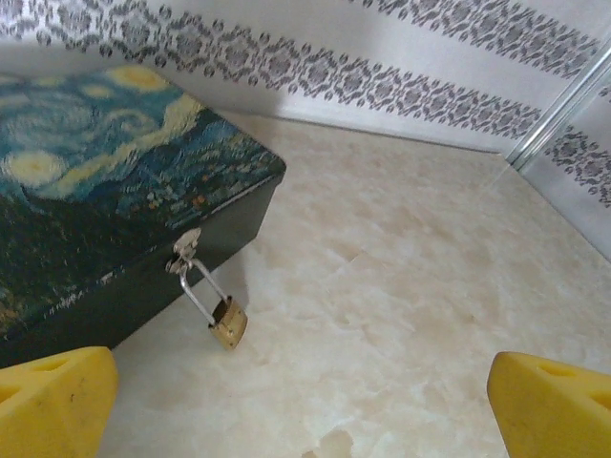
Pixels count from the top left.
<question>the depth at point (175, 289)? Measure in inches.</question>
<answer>approximately 10.7 inches</answer>
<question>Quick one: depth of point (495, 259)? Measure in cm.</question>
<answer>approximately 48.7 centimetres</answer>
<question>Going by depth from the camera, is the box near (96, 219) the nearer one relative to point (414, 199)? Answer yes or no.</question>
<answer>yes</answer>
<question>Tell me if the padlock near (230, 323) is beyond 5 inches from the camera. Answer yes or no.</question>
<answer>yes</answer>
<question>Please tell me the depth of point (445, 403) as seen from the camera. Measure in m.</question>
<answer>approximately 0.307 metres</answer>
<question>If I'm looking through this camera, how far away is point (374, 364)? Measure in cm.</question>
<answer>approximately 31.0 centimetres</answer>
